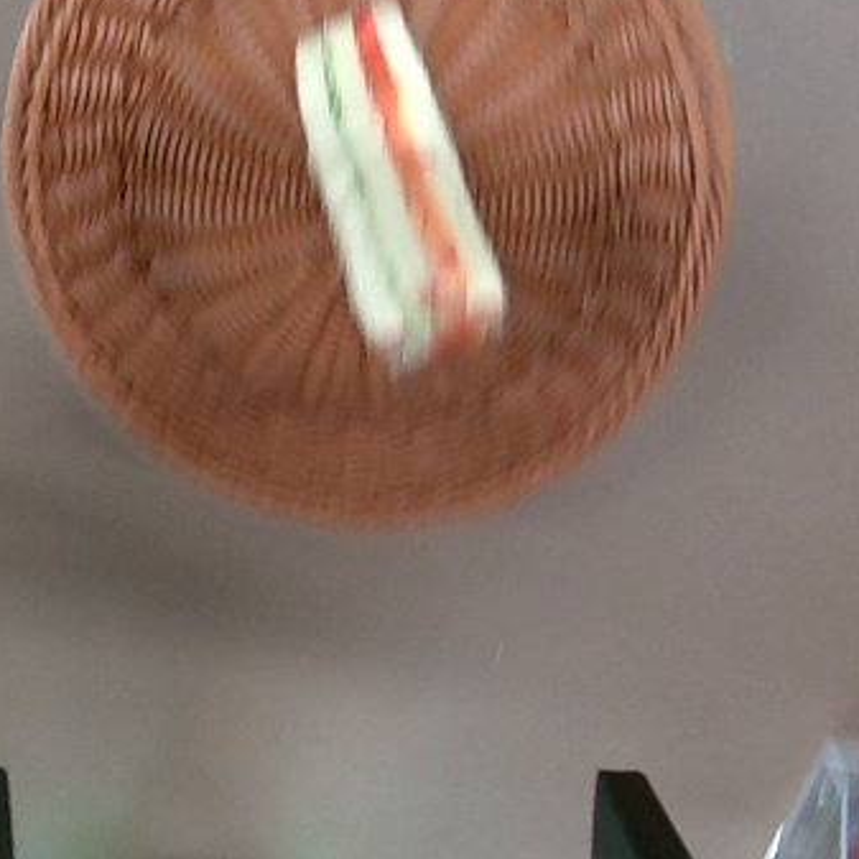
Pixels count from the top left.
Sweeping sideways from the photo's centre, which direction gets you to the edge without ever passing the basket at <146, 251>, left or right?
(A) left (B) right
B
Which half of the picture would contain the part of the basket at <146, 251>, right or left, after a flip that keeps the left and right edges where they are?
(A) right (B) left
B
